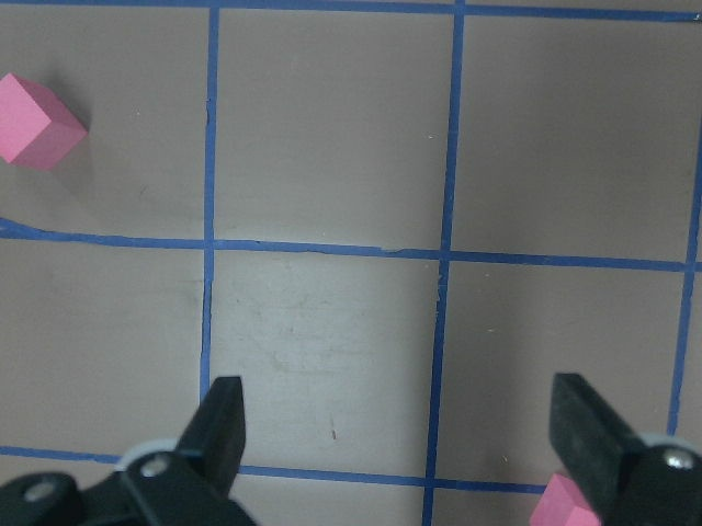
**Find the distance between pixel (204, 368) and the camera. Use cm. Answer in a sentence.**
It's about 53.3 centimeters away.

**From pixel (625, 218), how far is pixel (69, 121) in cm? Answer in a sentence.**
The distance is about 55.3 centimeters.

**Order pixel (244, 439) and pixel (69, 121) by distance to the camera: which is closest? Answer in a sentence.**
Pixel (244, 439) is closer to the camera.

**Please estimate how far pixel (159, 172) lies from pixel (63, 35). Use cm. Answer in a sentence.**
I'd say 16.6 centimeters.

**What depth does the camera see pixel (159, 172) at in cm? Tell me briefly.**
51.8 centimeters, roughly.

